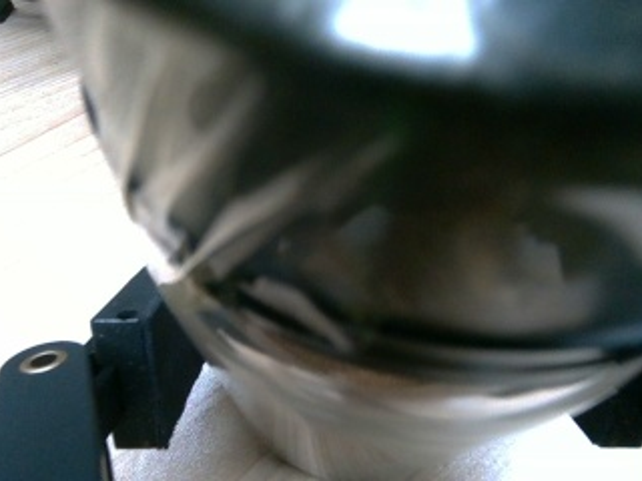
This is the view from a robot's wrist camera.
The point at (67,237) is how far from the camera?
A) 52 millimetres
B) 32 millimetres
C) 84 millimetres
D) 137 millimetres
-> D
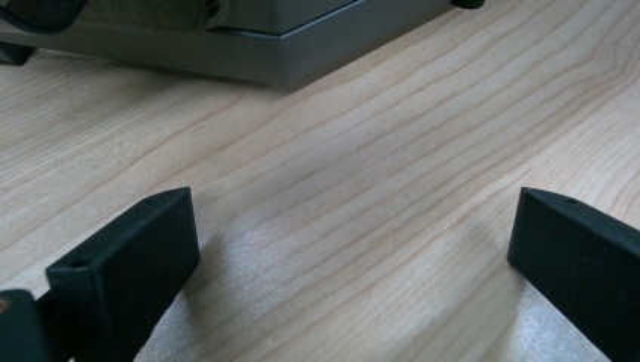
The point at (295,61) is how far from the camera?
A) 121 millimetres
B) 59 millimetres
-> A
